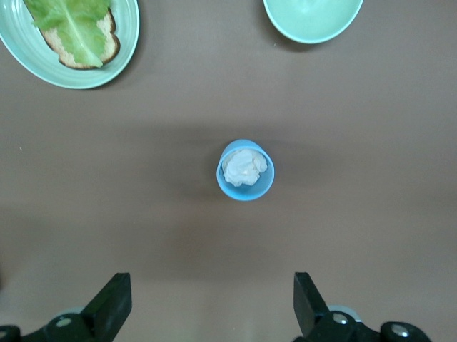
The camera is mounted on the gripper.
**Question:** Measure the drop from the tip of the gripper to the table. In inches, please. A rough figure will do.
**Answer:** 13 inches

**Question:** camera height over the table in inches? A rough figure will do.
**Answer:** 18 inches

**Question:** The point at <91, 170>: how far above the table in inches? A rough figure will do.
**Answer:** 0 inches

